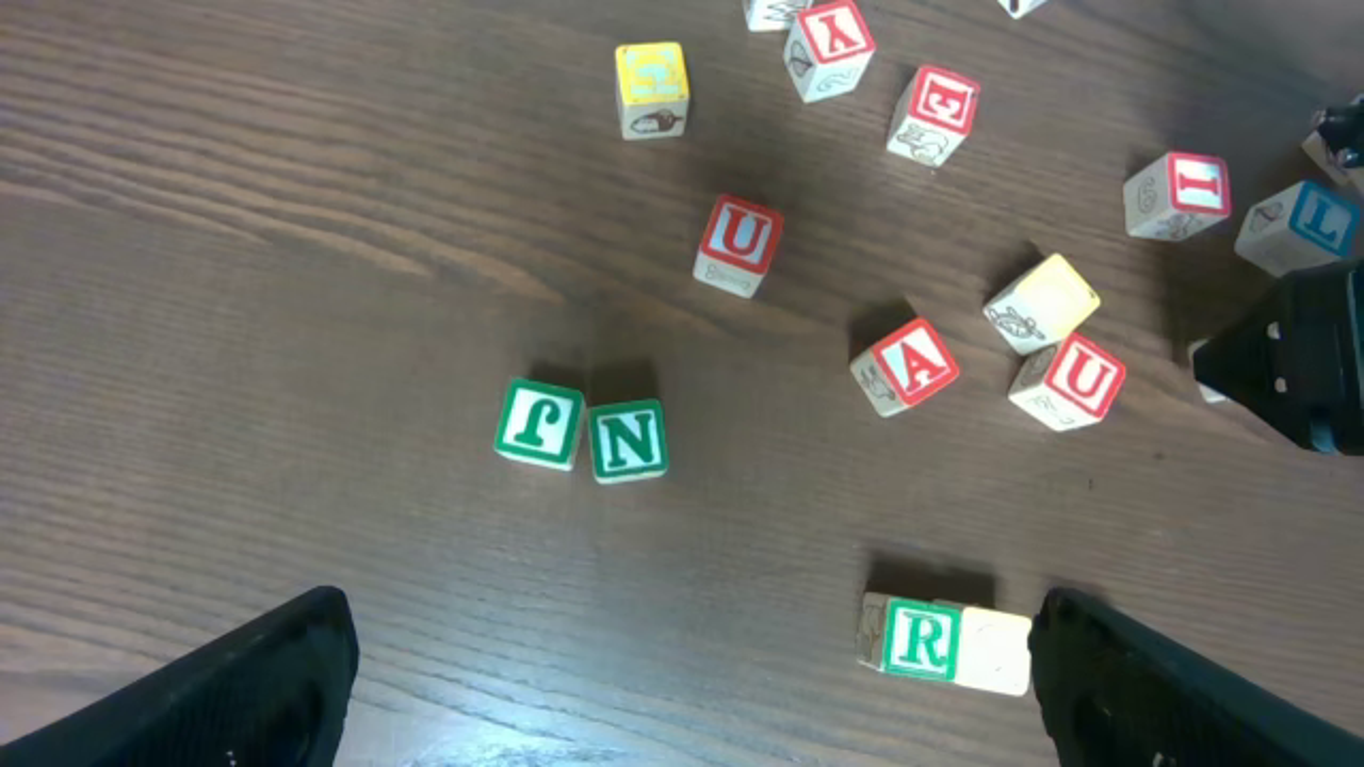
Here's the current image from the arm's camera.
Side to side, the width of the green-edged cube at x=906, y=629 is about 1.5 in.
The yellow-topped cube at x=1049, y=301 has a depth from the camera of 11.9 in.
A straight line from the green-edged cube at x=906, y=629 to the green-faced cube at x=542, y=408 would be 6.6 in long.
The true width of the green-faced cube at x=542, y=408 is 1.2 in.
